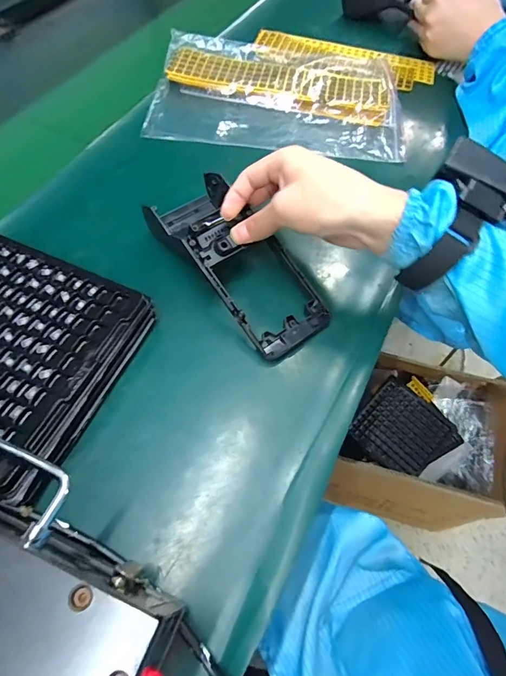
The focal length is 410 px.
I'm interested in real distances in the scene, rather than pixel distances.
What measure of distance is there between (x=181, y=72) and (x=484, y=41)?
0.365 metres

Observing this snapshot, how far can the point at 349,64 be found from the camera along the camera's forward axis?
0.542 meters

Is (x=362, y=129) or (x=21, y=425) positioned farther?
(x=362, y=129)

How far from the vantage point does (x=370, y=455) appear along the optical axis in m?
0.825

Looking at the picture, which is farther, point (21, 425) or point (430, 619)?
point (430, 619)

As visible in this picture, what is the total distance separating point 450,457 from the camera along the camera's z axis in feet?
2.682

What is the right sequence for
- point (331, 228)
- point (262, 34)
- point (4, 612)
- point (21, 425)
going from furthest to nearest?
1. point (262, 34)
2. point (331, 228)
3. point (21, 425)
4. point (4, 612)

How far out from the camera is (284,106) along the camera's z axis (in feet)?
1.605

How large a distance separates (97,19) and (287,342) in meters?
0.764

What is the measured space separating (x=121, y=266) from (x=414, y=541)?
2.953ft

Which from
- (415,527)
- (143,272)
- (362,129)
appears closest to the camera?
(143,272)

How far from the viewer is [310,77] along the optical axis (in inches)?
19.92

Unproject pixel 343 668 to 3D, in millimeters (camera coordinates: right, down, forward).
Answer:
(80, 291, 365)

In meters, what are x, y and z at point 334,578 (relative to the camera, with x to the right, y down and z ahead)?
(0.084, 0.246, 0.424)

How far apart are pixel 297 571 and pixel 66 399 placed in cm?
32.3

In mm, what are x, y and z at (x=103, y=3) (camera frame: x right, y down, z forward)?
(-266, -595, 736)

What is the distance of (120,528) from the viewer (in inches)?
10.29

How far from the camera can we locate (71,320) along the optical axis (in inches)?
12.05

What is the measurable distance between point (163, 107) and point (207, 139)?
7.4cm

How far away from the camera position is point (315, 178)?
0.964 ft

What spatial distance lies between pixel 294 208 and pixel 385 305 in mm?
122

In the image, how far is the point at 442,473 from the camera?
0.820 m
